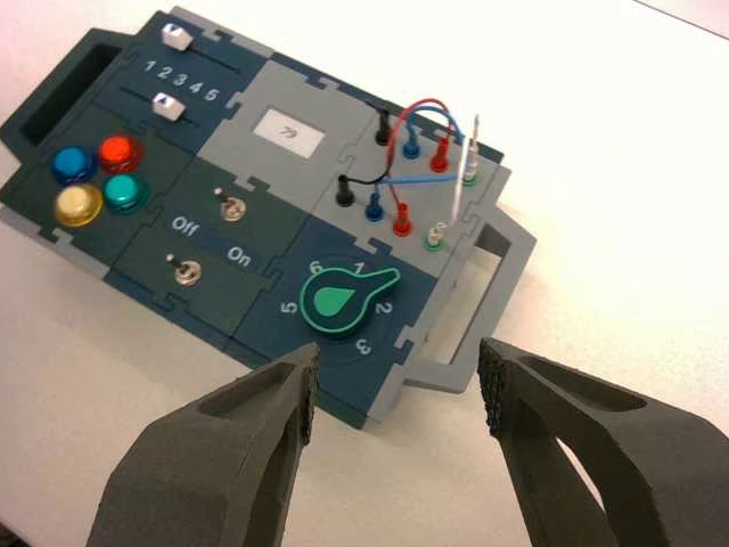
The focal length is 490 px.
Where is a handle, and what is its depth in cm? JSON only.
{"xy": [57, 94], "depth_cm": 38.2}
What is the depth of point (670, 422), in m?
0.083
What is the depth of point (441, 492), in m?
0.365
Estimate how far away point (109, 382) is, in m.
0.395
